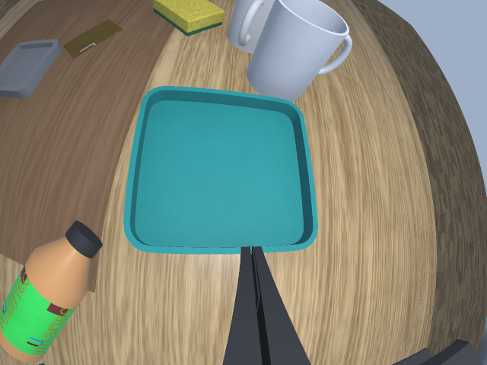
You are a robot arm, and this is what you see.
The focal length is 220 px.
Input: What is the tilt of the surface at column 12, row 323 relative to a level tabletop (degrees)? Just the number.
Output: 1
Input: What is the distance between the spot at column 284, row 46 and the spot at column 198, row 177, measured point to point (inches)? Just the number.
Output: 6
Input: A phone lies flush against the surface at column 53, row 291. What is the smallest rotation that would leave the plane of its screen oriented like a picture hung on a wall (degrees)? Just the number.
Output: 60
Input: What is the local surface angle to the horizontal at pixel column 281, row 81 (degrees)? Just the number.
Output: 90
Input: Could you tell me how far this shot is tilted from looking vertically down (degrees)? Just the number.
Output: 22
